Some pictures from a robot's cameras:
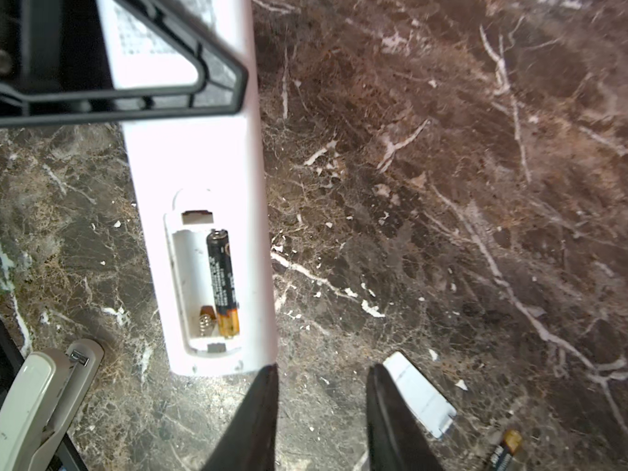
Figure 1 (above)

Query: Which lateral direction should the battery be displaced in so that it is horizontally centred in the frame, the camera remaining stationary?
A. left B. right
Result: B.
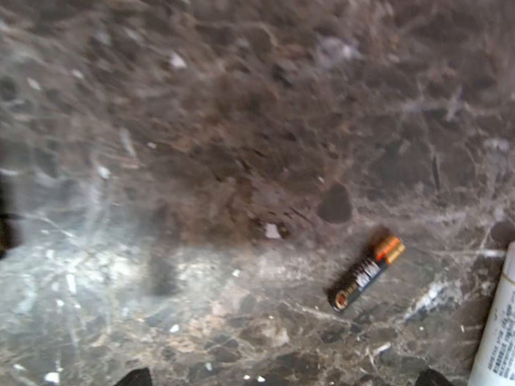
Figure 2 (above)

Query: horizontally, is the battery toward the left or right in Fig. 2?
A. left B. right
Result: B.
